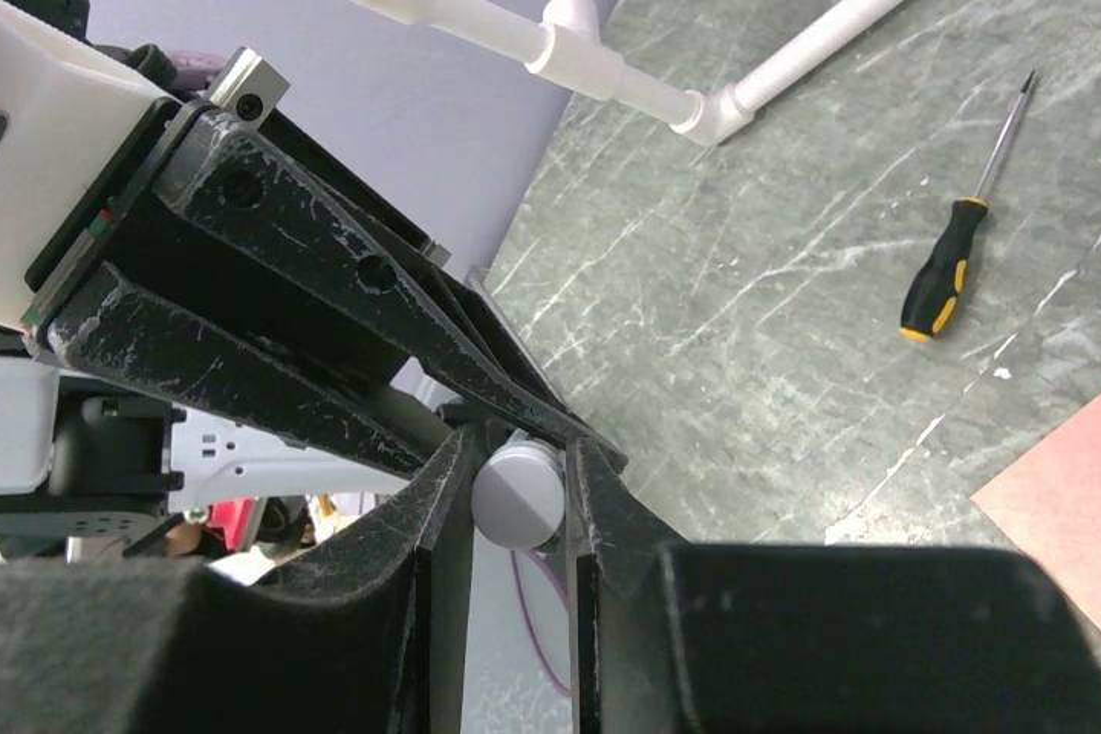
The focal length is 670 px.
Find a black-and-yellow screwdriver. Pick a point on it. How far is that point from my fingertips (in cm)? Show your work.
Where the fingertips would meet: pixel (527, 447), depth ≈ 14.9 cm
Black-and-yellow screwdriver: pixel (939, 279), depth ≈ 37.8 cm
Ahead = object depth - fingertip depth = 37.8 - 14.9 = 22.9 cm
Right of the fingertips ≈ 22.7 cm
Down from the fingertips ≈ -6.7 cm
Total distance = sqrt(ahead^2 + right^2 + down^2) = sqrt(22.9^2 + 22.7^2 + (-6.7)^2) = 32.9 cm
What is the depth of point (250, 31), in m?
0.575
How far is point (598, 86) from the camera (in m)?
0.462
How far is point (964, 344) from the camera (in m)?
0.384
